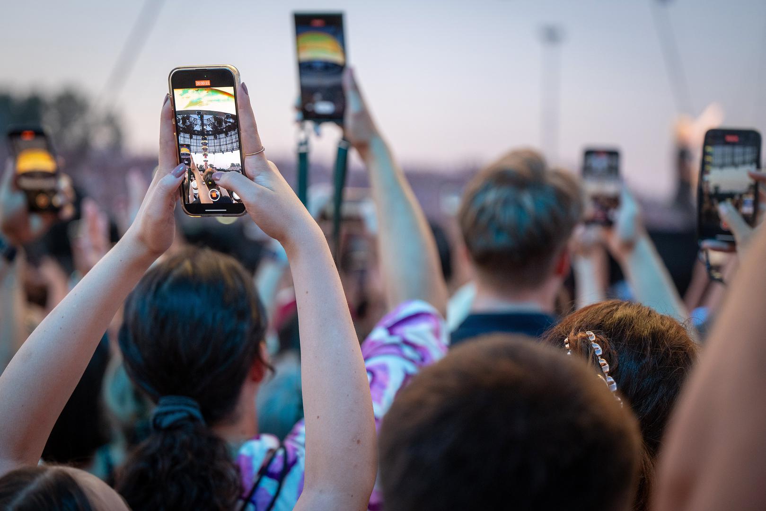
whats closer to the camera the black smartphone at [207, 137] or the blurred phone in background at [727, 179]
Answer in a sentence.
Pretty sure it's the black smartphone.

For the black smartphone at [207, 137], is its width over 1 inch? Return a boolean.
true

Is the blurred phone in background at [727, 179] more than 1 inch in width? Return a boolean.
true

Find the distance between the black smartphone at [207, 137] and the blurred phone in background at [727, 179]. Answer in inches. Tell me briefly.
Looks like 26.5 inches.

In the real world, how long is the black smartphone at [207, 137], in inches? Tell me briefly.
Roughly 5.9 inches at its longest.

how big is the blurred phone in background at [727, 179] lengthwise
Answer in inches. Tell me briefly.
Approximately 5.7 inches.

